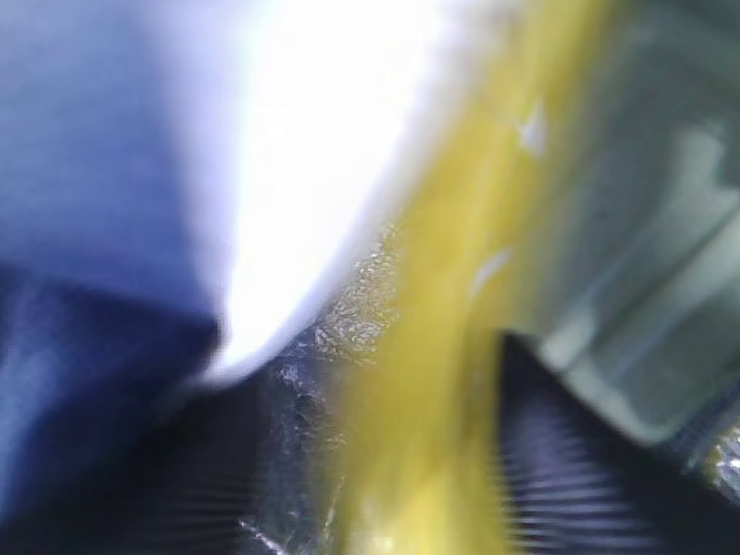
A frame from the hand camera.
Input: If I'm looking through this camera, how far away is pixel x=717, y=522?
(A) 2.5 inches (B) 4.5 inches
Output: A
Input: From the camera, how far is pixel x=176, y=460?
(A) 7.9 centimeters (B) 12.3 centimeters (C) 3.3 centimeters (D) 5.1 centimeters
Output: A
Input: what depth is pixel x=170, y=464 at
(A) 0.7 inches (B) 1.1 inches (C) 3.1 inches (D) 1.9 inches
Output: C
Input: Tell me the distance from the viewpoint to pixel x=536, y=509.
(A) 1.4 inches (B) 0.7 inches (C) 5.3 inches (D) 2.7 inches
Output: D
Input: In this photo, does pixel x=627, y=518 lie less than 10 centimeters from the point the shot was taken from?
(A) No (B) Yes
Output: B
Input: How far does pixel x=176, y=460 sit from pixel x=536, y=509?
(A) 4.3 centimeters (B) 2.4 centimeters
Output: A
